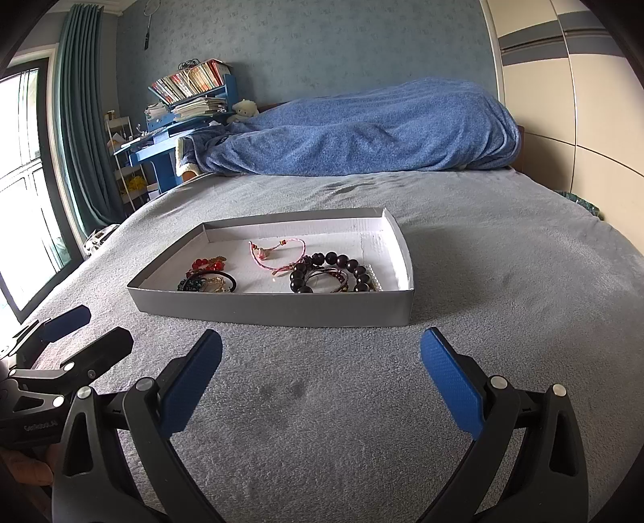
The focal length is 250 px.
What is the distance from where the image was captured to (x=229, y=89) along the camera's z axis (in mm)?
1273

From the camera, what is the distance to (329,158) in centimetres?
81.7

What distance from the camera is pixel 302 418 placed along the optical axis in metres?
0.132

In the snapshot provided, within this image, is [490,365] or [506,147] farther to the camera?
[506,147]

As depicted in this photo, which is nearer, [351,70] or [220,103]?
[220,103]

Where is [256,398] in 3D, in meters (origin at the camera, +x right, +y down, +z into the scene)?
(-0.042, 0.091, 0.147)

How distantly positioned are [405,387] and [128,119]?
8.406 ft

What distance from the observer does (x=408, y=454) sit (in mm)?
101

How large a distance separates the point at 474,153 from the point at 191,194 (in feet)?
3.123

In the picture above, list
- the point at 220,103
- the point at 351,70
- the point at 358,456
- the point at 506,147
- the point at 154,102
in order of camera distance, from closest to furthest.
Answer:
the point at 358,456
the point at 506,147
the point at 220,103
the point at 351,70
the point at 154,102

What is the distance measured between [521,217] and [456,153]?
0.418 meters

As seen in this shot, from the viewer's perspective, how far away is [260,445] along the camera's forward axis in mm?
117

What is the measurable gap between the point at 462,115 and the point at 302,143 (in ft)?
1.949

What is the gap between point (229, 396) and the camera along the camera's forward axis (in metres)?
0.149

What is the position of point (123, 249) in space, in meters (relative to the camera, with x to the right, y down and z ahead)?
(-0.434, -0.033, 0.426)

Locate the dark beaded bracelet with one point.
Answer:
(332, 272)

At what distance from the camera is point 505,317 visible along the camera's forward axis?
17.1cm

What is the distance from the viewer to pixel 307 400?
14.4 cm
